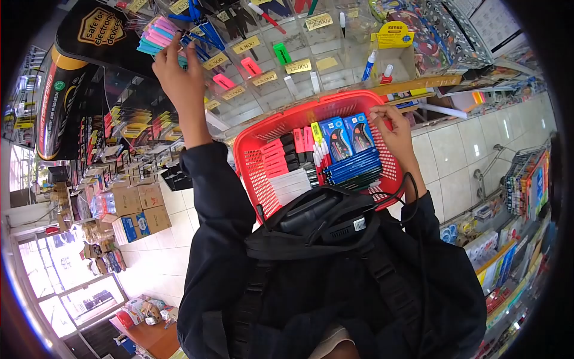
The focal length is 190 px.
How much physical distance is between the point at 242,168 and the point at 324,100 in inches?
10.24

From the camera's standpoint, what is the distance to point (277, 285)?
0.756 ft

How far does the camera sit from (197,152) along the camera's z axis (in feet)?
0.974

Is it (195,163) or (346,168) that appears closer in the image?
(195,163)

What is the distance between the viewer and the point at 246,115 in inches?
19.24

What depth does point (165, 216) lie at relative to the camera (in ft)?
5.678

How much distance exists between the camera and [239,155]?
1.502 feet

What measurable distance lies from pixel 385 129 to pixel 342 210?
0.660 ft

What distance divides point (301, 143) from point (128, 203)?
1.688 m

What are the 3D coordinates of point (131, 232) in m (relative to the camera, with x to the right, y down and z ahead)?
(-1.392, 0.487, 1.245)

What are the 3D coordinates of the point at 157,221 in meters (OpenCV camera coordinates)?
(-1.314, 0.439, 1.608)

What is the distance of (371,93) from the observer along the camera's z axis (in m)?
0.366

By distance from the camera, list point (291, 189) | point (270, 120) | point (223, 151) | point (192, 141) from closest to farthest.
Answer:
point (192, 141) < point (223, 151) < point (270, 120) < point (291, 189)

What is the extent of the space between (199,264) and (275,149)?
1.230 feet

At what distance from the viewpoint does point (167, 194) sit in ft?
5.736

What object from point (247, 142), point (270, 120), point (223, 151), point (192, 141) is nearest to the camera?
point (192, 141)

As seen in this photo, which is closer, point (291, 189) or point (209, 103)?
point (209, 103)

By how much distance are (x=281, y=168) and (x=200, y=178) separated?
0.281 meters

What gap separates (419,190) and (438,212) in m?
1.215

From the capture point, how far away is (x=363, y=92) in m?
0.371

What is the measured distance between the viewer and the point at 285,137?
0.525 meters

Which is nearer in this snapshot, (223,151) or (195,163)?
(195,163)

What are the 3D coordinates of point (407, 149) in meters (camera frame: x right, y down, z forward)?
(0.260, -0.062, 0.310)
